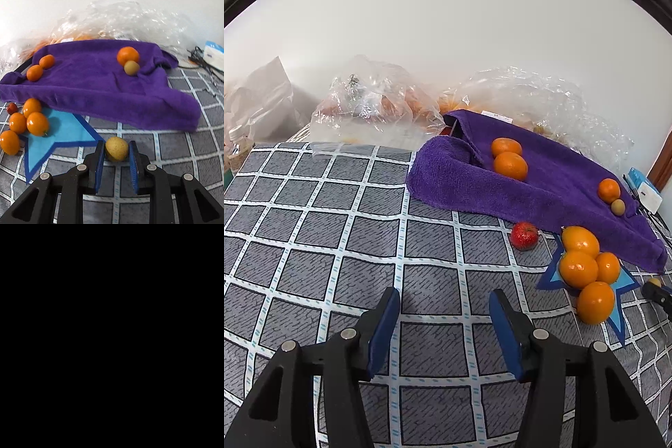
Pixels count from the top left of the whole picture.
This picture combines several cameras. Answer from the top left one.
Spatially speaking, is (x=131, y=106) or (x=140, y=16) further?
(x=140, y=16)

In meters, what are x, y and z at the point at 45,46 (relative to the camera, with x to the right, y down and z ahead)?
(-0.209, -0.206, 0.302)

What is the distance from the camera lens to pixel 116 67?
22.5cm

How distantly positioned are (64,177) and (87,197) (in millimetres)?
46

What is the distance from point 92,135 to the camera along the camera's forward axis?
5.55 inches

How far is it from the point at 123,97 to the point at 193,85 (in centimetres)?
15.3

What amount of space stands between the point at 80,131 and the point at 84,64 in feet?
0.539

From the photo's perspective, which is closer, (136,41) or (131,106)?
(131,106)

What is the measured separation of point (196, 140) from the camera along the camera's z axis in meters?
0.121

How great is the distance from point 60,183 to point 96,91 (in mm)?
101

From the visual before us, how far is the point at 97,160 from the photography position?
8.5cm

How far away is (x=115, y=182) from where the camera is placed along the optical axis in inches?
4.07

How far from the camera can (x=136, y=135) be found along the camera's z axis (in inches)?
5.38

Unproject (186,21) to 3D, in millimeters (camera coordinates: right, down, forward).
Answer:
(223, -277, 242)

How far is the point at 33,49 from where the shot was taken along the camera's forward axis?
1.020 ft

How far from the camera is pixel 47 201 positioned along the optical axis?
4.7cm

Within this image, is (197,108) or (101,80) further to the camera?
(101,80)
